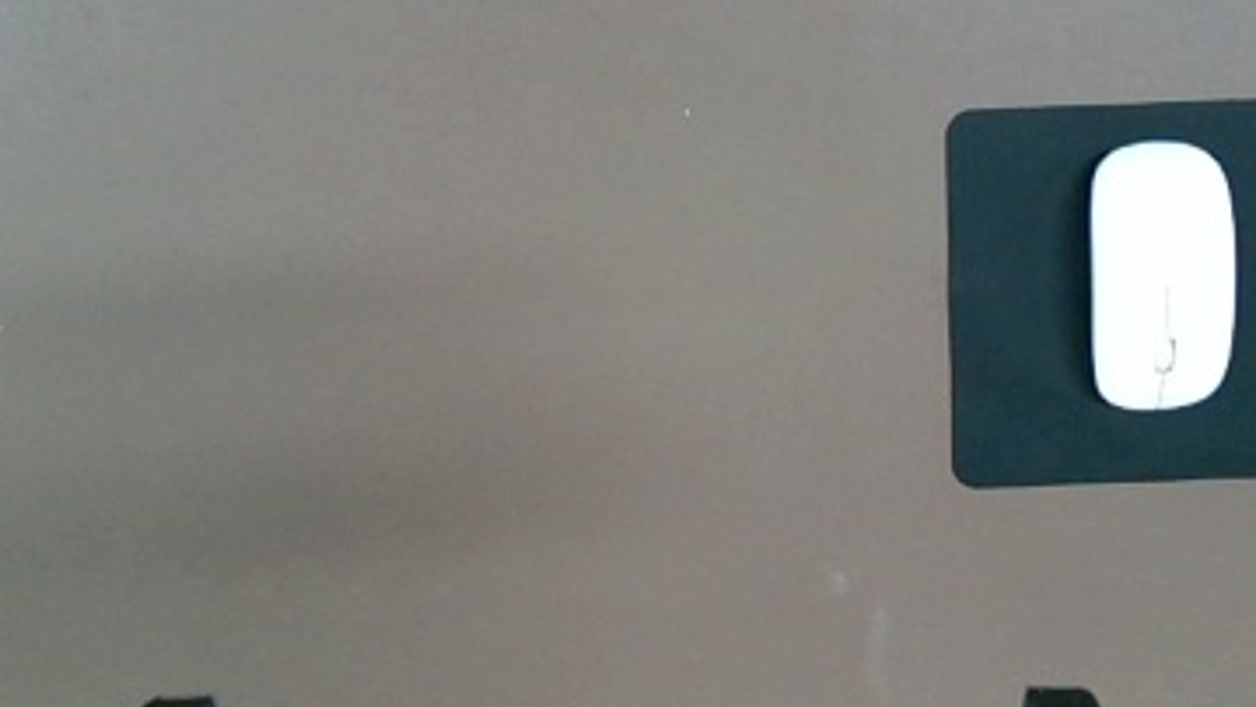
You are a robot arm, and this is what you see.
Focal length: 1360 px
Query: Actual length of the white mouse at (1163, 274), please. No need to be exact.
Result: 0.11 meters
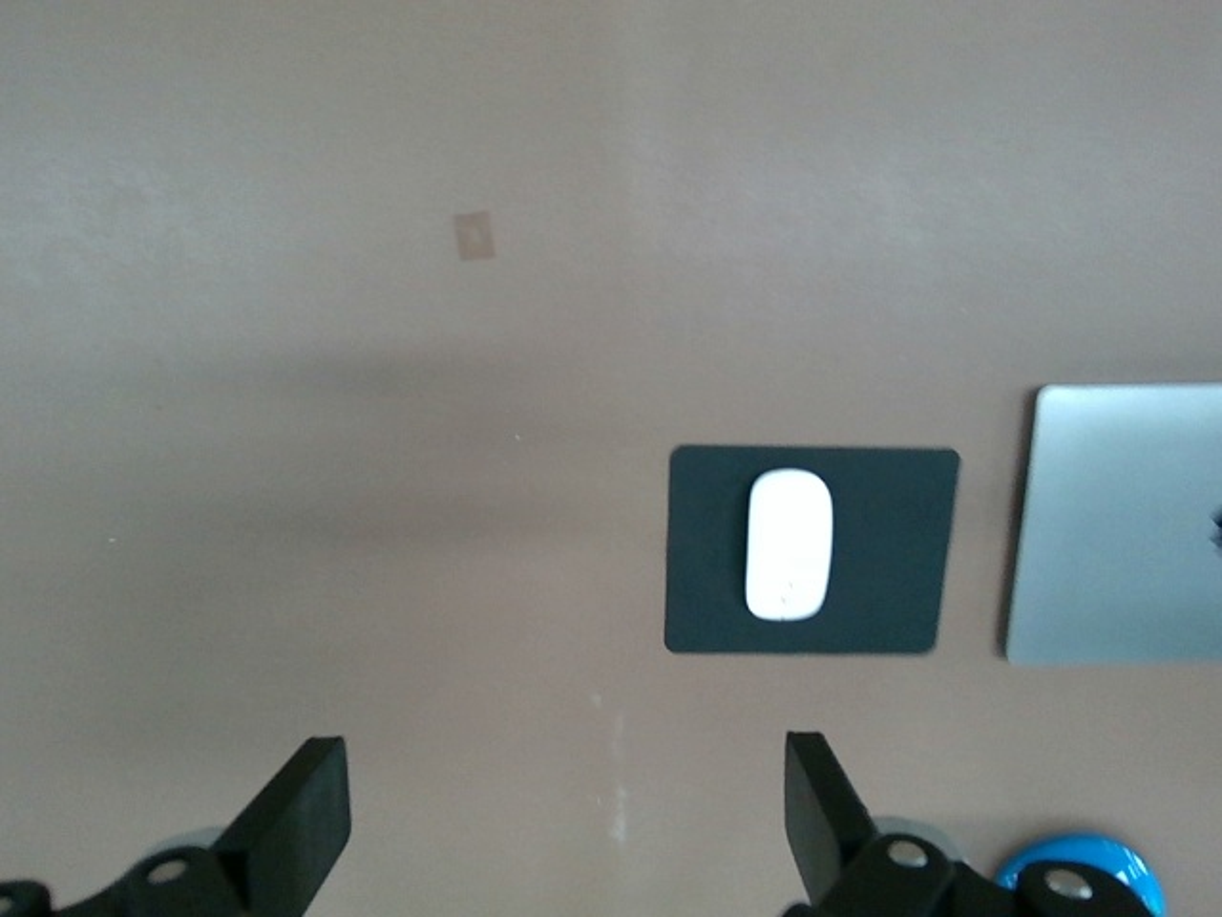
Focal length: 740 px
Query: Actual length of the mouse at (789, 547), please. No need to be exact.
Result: 0.11 meters
